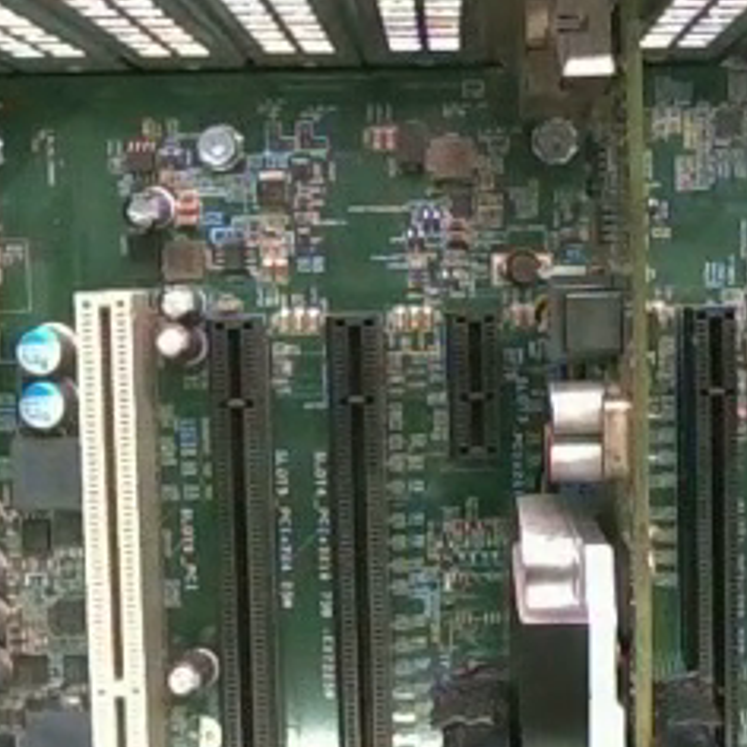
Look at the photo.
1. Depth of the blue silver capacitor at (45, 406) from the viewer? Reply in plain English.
From where the picture was taken, the blue silver capacitor at (45, 406) is about 8.3 inches away.
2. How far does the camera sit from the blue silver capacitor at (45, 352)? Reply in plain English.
The depth of the blue silver capacitor at (45, 352) is 8.3 inches.
